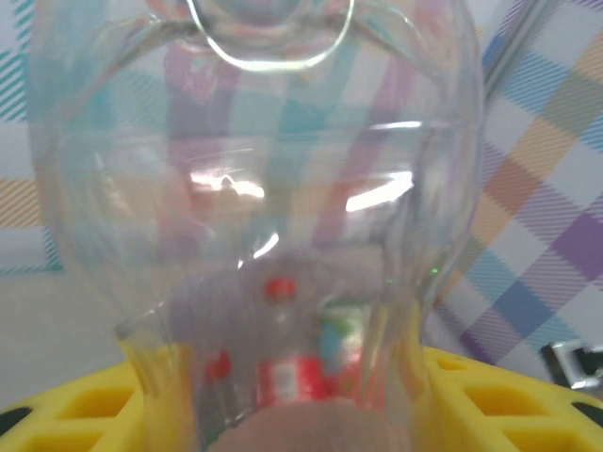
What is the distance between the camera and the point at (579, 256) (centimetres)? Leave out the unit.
64.2
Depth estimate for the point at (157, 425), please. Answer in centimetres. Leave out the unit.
7.0
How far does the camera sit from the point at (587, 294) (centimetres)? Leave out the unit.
63.4
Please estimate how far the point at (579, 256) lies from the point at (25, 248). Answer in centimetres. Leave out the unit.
93.0
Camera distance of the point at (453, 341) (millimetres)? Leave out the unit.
826
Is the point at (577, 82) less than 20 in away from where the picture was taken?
No.
